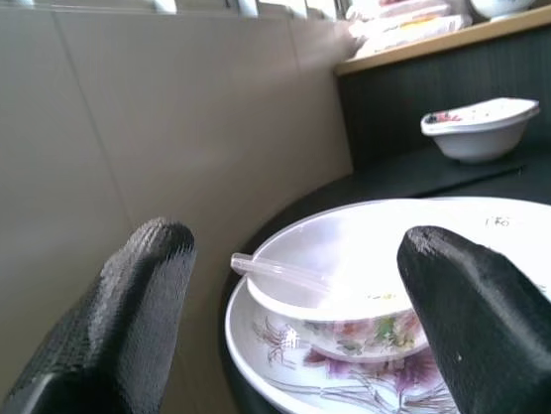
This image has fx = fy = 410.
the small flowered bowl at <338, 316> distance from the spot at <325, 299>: 0.092 m.
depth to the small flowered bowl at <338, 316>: 0.174 m.
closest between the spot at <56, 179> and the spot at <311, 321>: The spot at <311, 321>.
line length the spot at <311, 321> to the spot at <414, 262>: 0.096 m.
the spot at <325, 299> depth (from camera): 0.265 m.
